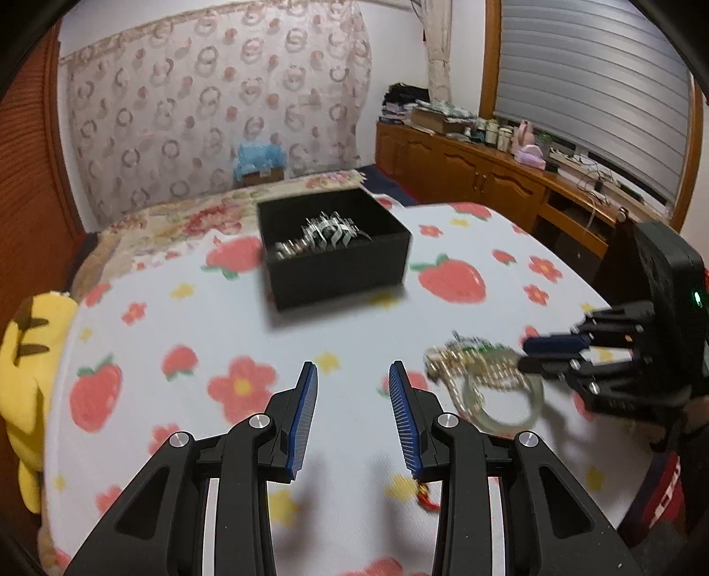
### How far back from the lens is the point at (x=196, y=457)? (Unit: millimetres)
around 62 mm

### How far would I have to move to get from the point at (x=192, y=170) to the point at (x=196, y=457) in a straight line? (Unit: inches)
around 82.4 in

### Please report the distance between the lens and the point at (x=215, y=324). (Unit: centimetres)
around 22.1 cm

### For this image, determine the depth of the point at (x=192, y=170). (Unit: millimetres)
around 1538 mm

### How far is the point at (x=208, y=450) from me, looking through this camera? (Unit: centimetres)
around 6.8 cm

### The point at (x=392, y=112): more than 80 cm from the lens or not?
yes

